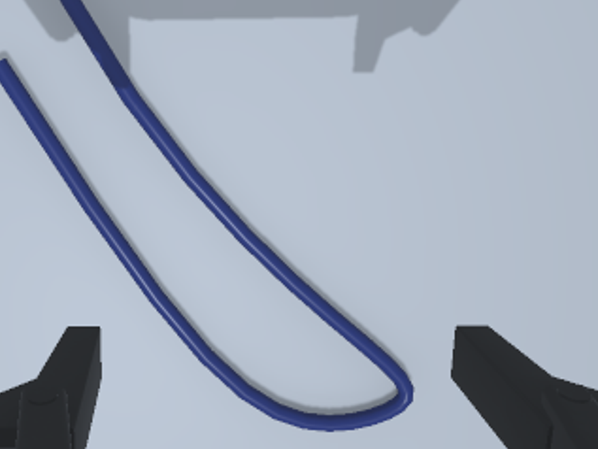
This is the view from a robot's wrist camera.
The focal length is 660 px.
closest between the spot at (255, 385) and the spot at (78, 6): the spot at (78, 6)
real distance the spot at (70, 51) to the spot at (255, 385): 138 millimetres
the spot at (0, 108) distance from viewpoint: 203 millimetres
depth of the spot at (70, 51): 203 millimetres
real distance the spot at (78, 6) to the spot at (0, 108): 43 millimetres
